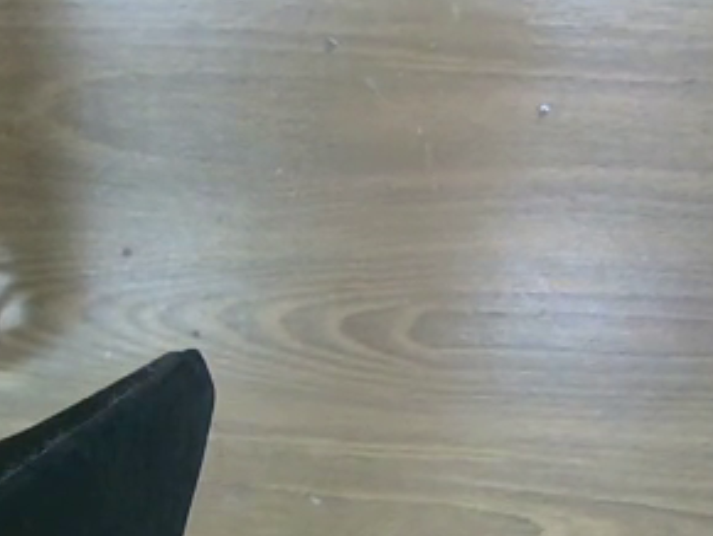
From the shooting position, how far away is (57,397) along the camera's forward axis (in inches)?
14.02

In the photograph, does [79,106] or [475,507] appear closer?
[79,106]

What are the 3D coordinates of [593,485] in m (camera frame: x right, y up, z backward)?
(0.086, -0.079, -0.343)

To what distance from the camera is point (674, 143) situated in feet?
1.01

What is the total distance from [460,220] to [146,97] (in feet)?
0.36

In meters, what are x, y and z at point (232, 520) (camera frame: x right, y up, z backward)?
(-0.044, -0.091, -0.362)

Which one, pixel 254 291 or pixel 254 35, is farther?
pixel 254 291

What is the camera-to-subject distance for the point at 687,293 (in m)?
0.32

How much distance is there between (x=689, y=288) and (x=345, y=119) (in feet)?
0.42

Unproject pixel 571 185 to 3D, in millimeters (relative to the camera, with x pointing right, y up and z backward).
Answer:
(71, 27, -315)

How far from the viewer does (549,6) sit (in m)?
0.30

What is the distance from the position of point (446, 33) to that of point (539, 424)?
139 millimetres

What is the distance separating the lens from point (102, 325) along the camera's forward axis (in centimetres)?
34.7

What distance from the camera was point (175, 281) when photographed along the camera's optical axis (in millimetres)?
340

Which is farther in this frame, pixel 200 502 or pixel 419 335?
pixel 200 502

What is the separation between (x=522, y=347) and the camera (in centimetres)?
33.2

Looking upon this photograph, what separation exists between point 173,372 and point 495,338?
203 mm

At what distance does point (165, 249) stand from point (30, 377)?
68 millimetres

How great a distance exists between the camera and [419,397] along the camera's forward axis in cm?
34.1

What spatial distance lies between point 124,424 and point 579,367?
0.23 metres

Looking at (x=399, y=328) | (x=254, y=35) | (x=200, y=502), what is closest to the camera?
(x=254, y=35)

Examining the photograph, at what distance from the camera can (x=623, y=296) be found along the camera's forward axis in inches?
12.70

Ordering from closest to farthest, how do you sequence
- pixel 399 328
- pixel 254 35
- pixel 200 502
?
1. pixel 254 35
2. pixel 399 328
3. pixel 200 502
